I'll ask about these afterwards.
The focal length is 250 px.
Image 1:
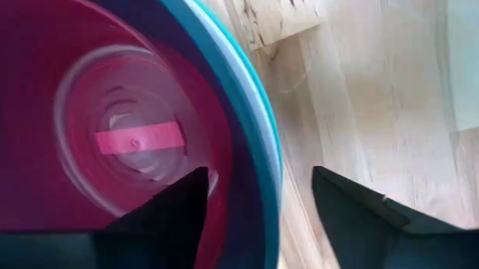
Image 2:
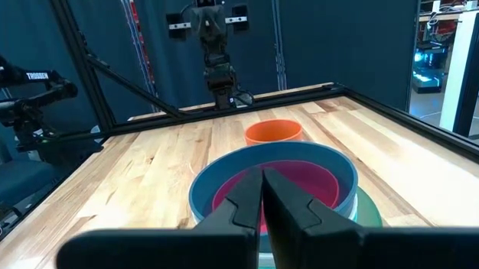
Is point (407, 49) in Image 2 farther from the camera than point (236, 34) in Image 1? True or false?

true

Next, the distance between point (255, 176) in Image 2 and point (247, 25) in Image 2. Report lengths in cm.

approximately 53.7 cm

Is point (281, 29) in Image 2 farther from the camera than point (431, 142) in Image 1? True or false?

true

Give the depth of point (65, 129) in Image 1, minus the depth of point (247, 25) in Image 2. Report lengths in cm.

-41.3 cm

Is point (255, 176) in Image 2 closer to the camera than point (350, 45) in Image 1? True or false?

true

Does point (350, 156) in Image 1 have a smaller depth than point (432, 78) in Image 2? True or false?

true

